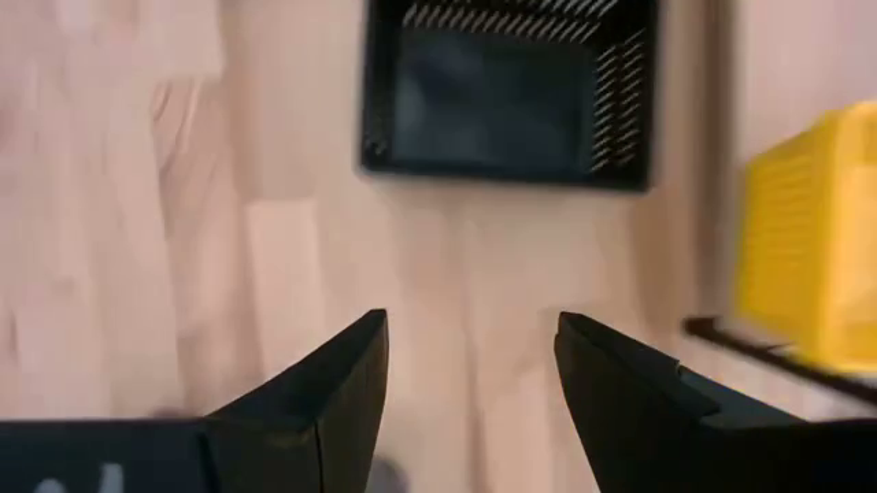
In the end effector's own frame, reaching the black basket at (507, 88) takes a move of 3.5cm to the right, 5.2cm up and 20.9cm forward.
